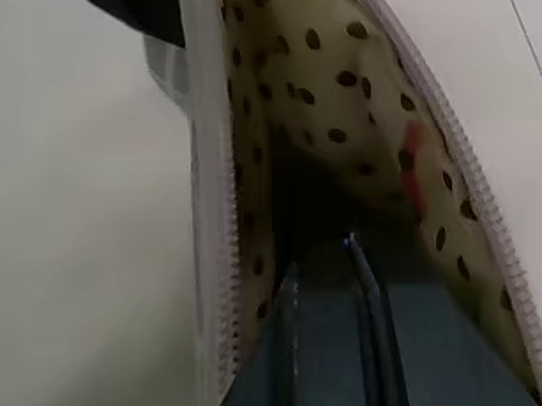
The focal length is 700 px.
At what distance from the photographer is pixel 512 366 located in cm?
7.9

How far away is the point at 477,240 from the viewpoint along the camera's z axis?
90 mm

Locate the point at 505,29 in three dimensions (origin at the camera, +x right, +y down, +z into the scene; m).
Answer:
(0.124, -0.092, 0.361)

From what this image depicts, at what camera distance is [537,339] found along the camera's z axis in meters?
0.077

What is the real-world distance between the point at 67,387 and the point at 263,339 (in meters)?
0.138

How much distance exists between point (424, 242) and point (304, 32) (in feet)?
0.132

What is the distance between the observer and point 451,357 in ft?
0.217

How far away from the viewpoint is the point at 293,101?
12.4 centimetres

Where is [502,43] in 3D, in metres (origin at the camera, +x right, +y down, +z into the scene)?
(0.120, -0.083, 0.353)

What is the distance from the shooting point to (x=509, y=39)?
1.172 feet

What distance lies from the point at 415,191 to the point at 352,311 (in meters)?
0.038

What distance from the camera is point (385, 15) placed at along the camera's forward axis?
0.342 feet

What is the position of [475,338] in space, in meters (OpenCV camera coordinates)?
(0.021, 0.014, 0.069)

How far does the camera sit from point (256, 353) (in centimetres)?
7.1

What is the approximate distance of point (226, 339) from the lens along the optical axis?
8.4 centimetres
